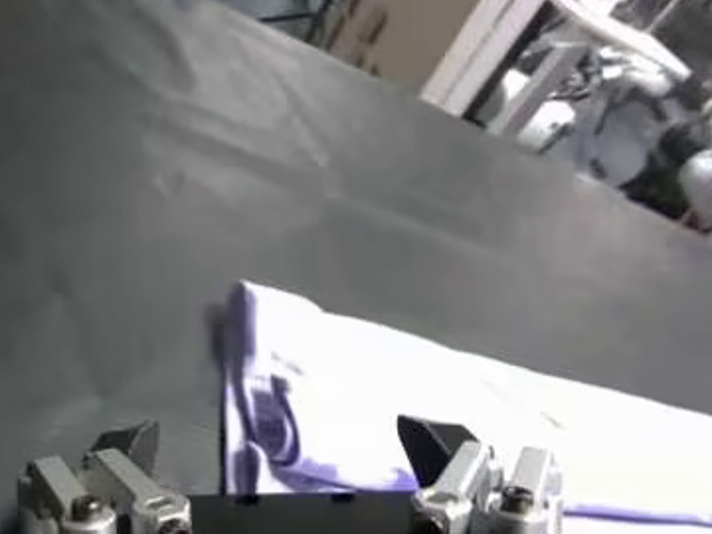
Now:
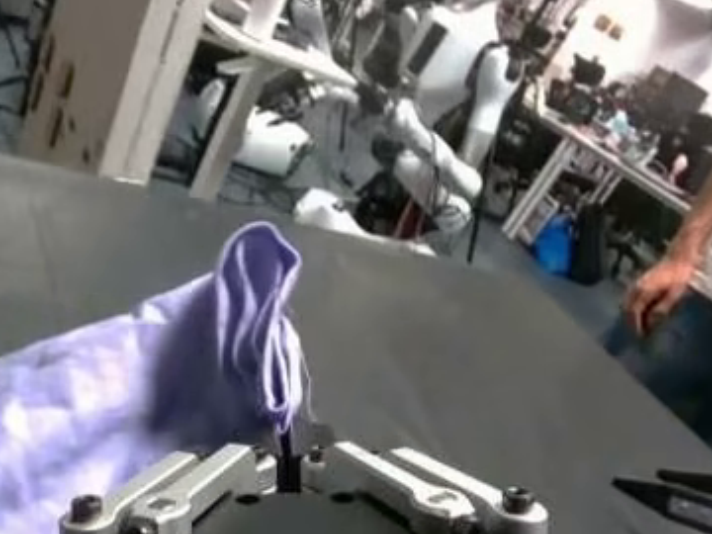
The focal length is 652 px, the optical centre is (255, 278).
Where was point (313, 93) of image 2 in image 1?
[605, 74]
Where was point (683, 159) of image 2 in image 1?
out of view
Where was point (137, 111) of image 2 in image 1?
[456, 71]
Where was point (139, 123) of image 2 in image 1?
[454, 83]
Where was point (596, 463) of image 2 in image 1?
out of view
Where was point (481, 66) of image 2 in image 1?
out of view
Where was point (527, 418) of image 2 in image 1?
out of view
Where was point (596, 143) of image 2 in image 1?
out of view
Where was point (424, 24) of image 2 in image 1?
out of view
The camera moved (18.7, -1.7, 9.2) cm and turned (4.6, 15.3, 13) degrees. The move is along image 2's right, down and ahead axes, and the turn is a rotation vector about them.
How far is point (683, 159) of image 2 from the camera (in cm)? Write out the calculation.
Match in image 1: out of view, so can't triangulate
Estimated depth ≈ 332.2 cm
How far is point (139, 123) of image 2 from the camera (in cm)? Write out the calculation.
Match in image 1: (454, 83)
Lens distortion: small
With the camera's turn undone = (454, 83) rotated by (-4.6, -15.3, -13) degrees = (233, 126)
Shift in x = 233 - 139 = 94 px
Pixels from centre = 233 - 255 = -22 px
Depth = (focal length · move right - pixels from centre · move ahead) / shift = (652 · 18.7 - (-22) · 9.2) / 94 = (12192.4 - (-202.4)) / 94 = 12394.8 / 94 = 131.9 cm
